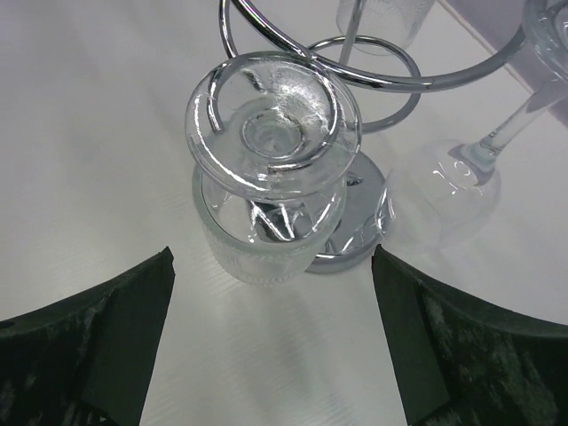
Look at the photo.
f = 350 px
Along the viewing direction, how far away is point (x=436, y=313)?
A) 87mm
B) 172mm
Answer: A
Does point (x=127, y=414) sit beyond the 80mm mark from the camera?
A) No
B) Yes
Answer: B
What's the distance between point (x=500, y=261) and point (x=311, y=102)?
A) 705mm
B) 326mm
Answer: B
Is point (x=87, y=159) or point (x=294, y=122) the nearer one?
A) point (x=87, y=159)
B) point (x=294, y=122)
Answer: B
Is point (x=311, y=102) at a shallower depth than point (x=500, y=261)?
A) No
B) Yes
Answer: B
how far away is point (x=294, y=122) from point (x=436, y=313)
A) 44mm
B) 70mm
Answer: B
